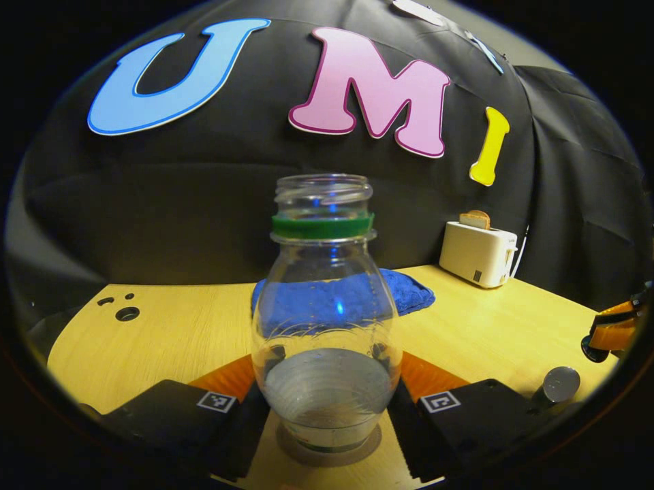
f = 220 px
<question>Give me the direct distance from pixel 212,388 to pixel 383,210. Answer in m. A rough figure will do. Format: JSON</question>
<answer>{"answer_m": 0.41}</answer>
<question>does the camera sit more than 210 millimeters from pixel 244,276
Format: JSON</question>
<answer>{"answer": true}</answer>
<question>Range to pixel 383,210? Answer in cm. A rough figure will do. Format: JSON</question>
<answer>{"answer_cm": 41}</answer>
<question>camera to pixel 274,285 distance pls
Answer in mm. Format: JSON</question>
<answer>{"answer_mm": 82}</answer>
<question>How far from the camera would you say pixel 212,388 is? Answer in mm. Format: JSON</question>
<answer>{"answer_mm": 69}</answer>
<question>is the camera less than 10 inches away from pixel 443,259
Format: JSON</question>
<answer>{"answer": false}</answer>
